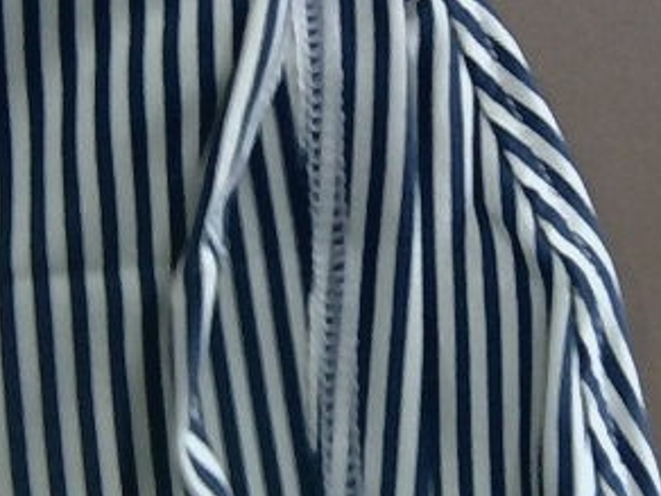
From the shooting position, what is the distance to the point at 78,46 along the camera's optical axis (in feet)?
0.62

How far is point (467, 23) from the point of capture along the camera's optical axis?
197 mm

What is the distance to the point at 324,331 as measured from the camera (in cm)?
18.9

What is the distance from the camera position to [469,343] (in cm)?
19.3

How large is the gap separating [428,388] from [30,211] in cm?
7.8

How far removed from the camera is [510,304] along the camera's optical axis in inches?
7.63

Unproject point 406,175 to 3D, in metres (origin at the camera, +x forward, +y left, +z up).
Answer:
(0.190, -0.014, 0.013)

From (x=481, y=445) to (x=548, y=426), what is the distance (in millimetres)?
13

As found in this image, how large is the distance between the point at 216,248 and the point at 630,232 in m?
0.08

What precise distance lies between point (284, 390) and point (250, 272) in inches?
0.87

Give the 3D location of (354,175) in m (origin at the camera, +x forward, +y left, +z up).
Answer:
(0.190, -0.004, 0.013)

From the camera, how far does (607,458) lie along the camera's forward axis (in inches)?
7.55

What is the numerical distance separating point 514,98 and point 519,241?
0.090ft

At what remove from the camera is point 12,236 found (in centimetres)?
18.7

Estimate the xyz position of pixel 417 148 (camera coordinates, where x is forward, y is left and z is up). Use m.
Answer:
(0.192, -0.016, 0.018)

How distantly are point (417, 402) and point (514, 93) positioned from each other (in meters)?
0.06

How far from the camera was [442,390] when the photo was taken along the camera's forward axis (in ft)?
0.63

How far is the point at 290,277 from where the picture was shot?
190 mm
